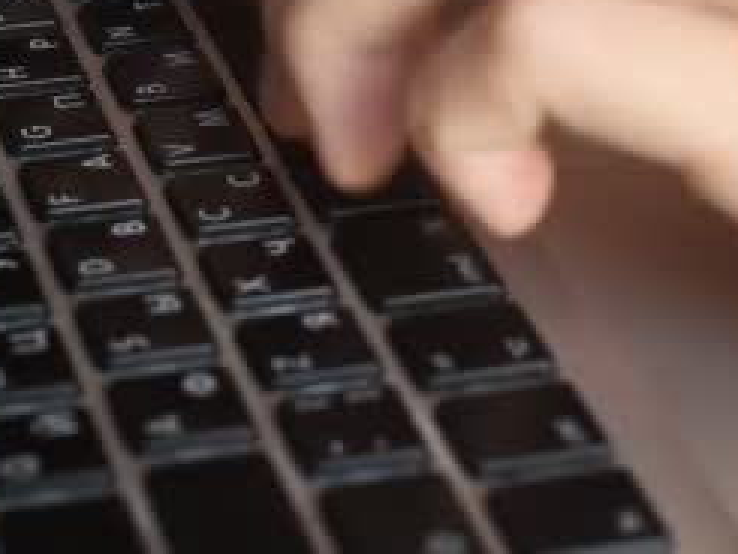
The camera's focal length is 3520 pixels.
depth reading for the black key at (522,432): 14.2 inches.
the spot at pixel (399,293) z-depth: 15.0 inches.
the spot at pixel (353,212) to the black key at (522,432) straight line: 1.8 inches.
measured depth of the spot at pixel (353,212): 15.6 inches.
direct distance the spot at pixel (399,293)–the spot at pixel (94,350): 1.4 inches.
